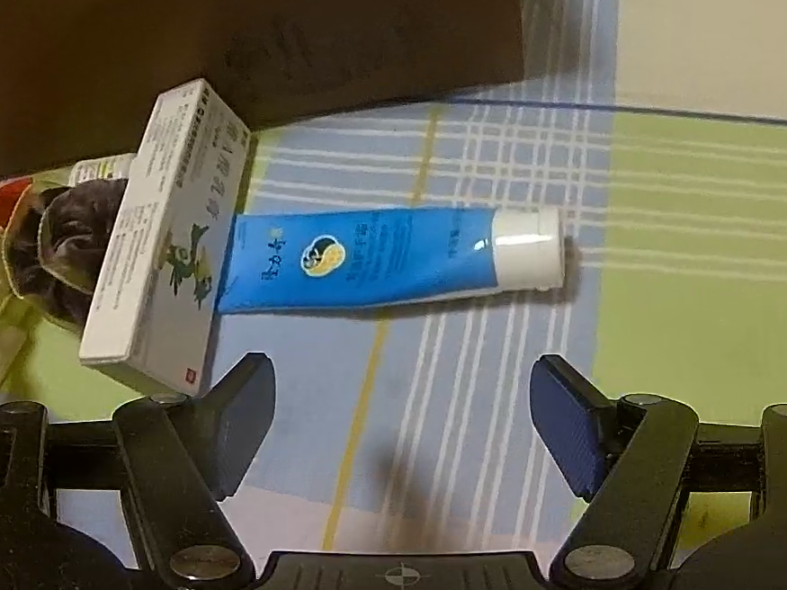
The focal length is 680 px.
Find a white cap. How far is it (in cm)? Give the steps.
Location: (525, 236)
Edges: (526, 211), (530, 289)
Span in pixels = sqrt((530 - 526)**2 + (289 - 211)**2) = 78 px
Physical span ~ 2.6 cm
Depth = focal length * physical span / span in pixels = 680 * 2.6 / 78 = 22.7 cm
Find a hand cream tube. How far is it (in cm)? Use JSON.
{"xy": [410, 253], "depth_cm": 23.5}
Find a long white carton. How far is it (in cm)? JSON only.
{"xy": [150, 314], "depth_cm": 22.2}
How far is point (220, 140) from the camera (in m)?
0.277
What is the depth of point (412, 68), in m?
0.282
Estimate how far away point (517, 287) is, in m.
0.226
